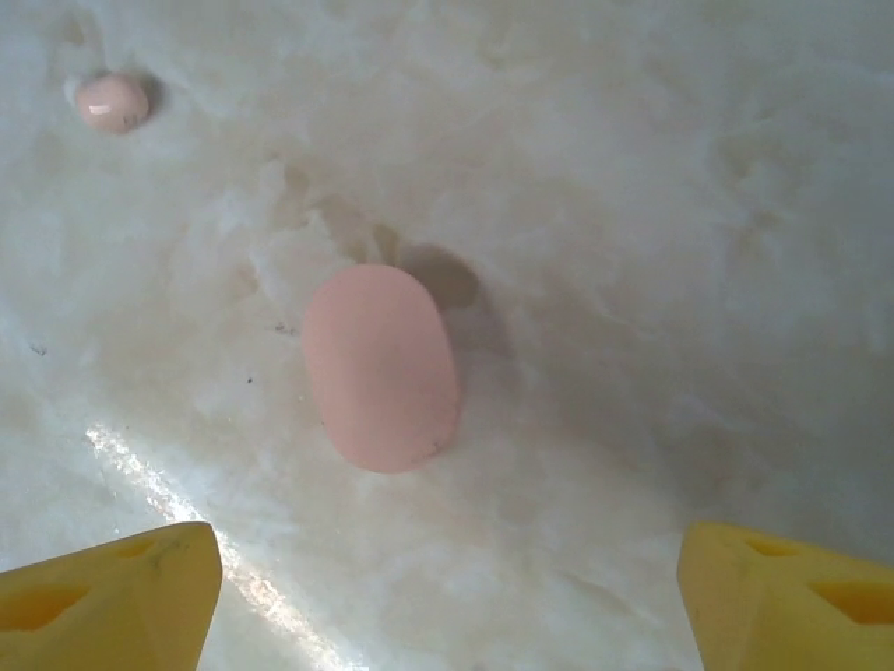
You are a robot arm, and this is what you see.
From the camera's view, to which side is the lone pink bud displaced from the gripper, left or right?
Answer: left
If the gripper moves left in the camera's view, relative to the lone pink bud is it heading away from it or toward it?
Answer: toward it
